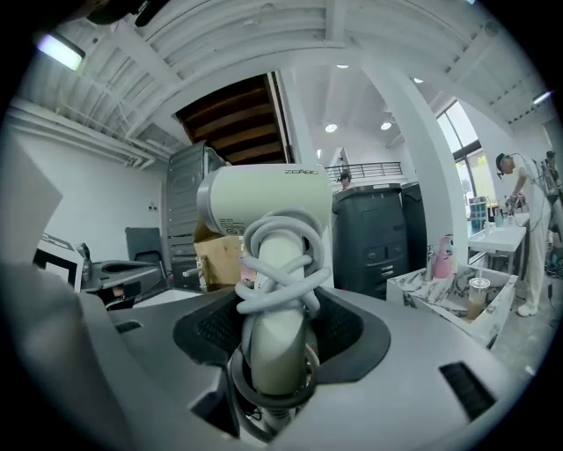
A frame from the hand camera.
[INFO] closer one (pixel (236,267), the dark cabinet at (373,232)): Pixel (236,267)
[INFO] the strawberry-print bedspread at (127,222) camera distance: Not in the image
